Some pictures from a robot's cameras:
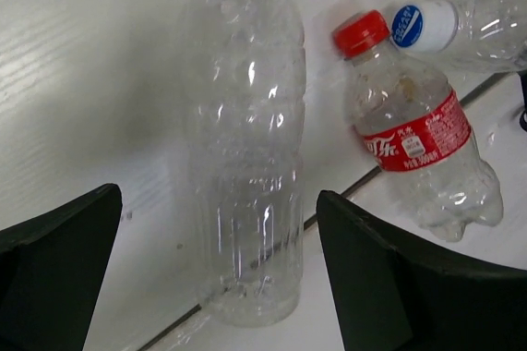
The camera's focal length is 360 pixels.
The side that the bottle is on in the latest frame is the right.
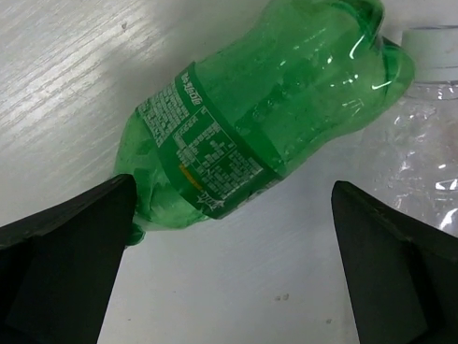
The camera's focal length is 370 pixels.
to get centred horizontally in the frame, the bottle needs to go left.
